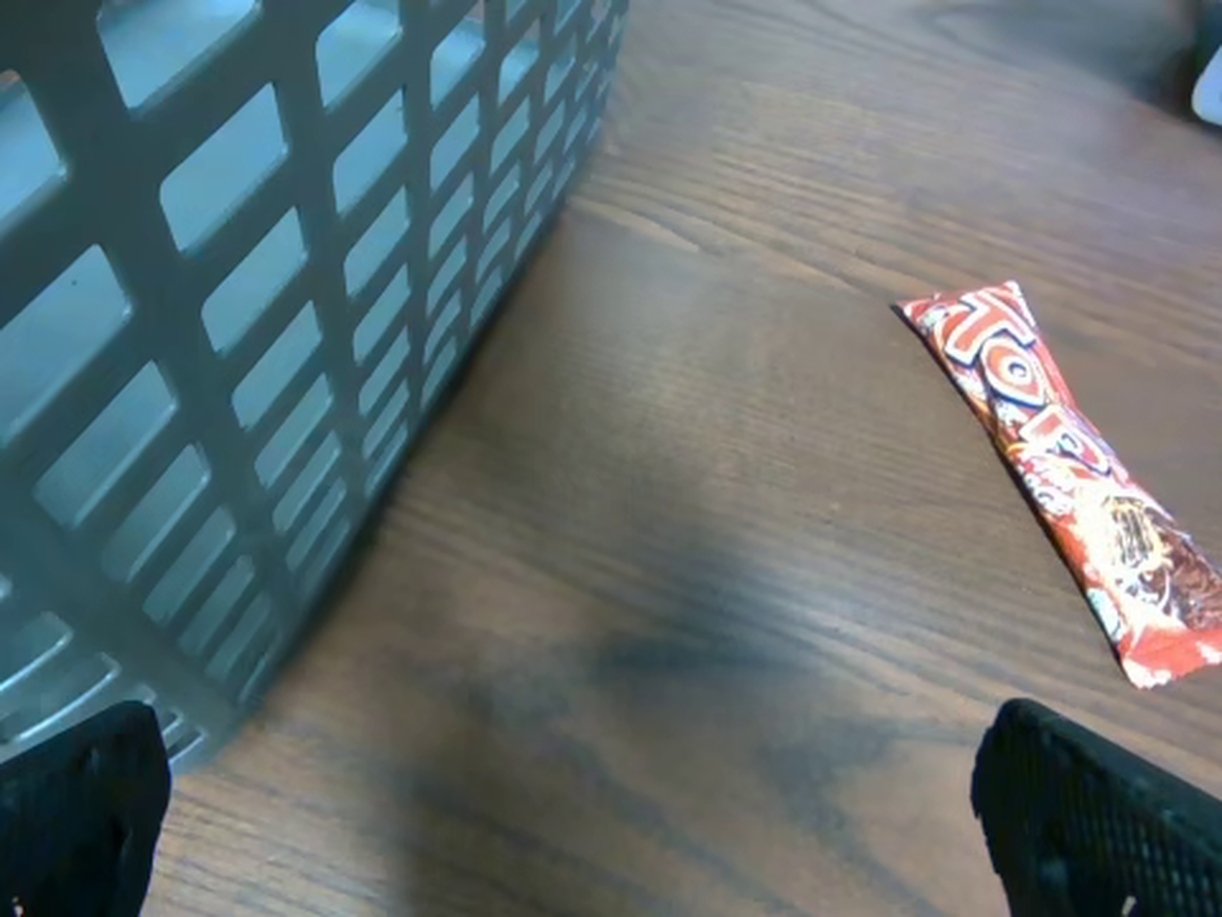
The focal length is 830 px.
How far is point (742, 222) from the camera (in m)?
0.39
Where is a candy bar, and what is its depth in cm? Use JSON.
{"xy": [1083, 485], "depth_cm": 29.8}
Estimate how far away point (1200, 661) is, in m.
0.27
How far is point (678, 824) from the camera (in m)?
0.25
